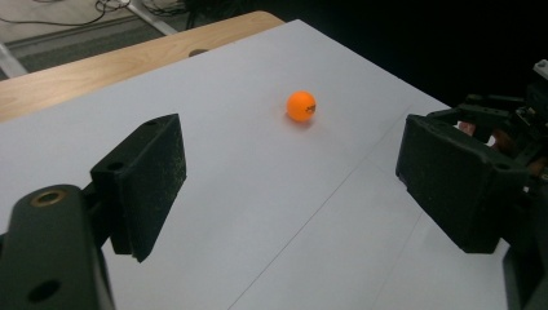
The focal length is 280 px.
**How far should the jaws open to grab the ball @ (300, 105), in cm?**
The width across the ball @ (300, 105) works out to 3.9 cm.

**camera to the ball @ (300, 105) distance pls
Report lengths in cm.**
The ball @ (300, 105) is at a depth of 36.6 cm.

